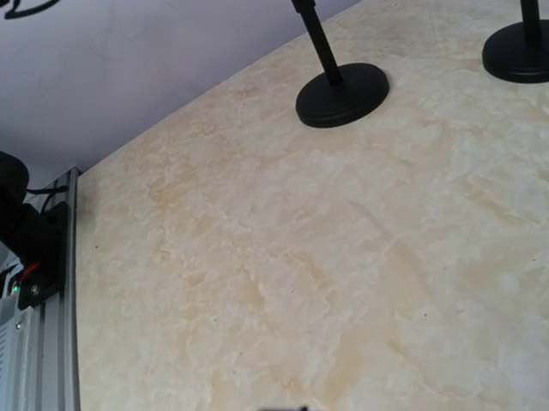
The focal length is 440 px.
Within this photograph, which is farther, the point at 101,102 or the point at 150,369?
the point at 101,102

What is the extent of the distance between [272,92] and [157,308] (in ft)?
1.129

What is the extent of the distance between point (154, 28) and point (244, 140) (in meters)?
0.286

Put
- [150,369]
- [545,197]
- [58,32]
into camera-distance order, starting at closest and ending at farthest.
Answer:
[545,197] → [150,369] → [58,32]

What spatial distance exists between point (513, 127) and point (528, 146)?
3.1 cm

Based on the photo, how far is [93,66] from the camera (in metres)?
0.660

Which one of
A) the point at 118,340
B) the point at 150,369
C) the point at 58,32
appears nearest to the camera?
the point at 150,369

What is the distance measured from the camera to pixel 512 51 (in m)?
0.409

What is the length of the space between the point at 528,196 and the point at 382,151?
0.148m

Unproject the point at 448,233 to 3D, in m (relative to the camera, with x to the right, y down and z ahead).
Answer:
(0.133, 0.021, 0.312)

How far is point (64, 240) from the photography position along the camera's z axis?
545 millimetres

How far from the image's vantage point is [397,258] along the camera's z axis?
318 millimetres

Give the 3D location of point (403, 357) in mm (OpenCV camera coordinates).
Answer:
(84, 96, 262)

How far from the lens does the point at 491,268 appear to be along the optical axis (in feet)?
0.909

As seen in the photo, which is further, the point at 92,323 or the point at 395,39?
the point at 395,39

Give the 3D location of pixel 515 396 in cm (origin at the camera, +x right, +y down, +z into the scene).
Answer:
(13.7, 10.7, 21.4)

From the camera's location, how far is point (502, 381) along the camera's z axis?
0.224 meters

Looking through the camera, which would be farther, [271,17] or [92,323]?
[271,17]

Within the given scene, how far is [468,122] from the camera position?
0.386m

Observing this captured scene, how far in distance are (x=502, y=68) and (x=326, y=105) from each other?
0.192m

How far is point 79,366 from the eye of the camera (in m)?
0.379

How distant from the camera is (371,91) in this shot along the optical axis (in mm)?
467

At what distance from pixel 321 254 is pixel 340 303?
0.173 feet
